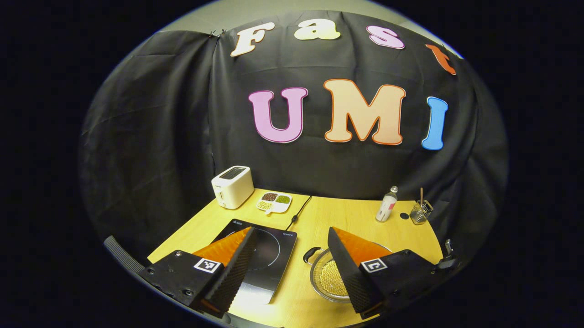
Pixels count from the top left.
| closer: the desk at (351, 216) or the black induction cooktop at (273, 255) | The black induction cooktop |
